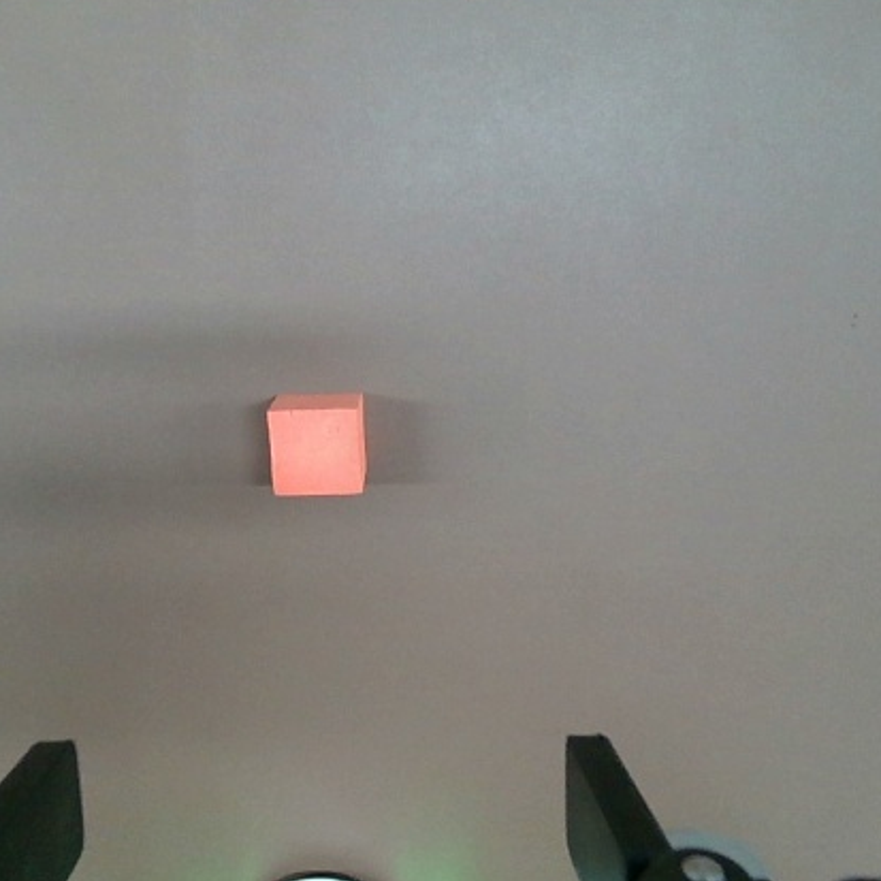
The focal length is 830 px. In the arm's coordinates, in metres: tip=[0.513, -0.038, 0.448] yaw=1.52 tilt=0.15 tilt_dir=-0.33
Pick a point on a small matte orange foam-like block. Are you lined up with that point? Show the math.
Small matte orange foam-like block: pixel (318, 457)
Spot straight below the gripper: (383, 370)
Gap right in the image ≈ -0.042 m
Gap up in the image ≈ -0.049 m
Image right, in the arm's axes = (cos(yaw), sin(yaw)) = (cos(1.52), sin(1.52)) = (0.051, 0.999)
Image up, in the arm's axes = (-sin(yaw), cos(yaw)) = (-0.999, 0.051)
Move = gap right × image right + gap up × image up = -0.042 × (0.051, 0.999) + (-0.049) × (-0.999, 0.051) = (0.047, -0.044) m
Target = tip + move = (0.513, -0.038) + (0.047, -0.044) = (0.560, -0.082) m
Distance to move = √(0.047² + (-0.044)²) = 0.064 m
Lined up (within 0.02 m)? 0.064 ≥ 0.02, so no
